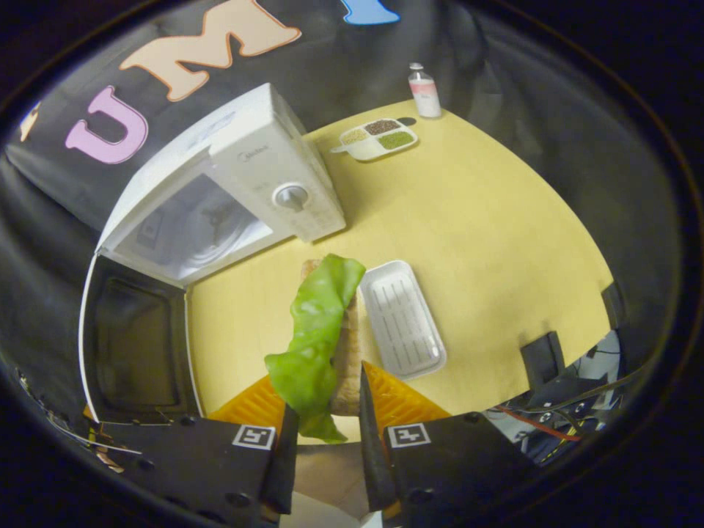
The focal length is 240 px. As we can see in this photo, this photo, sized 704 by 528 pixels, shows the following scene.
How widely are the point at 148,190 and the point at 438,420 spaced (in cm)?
38.8

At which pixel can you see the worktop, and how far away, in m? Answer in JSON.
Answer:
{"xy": [501, 220], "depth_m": 0.322}

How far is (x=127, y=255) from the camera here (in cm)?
29.9

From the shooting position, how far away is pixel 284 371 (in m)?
0.089

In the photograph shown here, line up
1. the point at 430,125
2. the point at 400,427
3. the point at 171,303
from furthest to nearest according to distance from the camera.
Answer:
the point at 430,125 → the point at 171,303 → the point at 400,427

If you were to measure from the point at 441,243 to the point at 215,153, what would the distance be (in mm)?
333

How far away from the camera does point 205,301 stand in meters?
0.432

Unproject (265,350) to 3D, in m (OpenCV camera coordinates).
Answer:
(-0.142, 0.165, 0.348)

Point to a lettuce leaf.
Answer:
(314, 330)

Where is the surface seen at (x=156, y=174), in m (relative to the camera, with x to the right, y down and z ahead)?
(-0.285, -0.160, 0.231)

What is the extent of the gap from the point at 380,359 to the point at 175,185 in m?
0.381

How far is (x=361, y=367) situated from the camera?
0.390ft

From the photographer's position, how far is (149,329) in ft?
1.031

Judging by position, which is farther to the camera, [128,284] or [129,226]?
[128,284]

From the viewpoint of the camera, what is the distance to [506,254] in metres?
0.299

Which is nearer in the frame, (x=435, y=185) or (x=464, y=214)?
(x=464, y=214)

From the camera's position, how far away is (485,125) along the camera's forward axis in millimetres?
620

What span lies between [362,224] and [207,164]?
26.7 centimetres

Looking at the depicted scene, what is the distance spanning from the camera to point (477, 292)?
29.3 cm

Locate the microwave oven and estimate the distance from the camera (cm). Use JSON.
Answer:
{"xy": [222, 198], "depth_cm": 45.3}
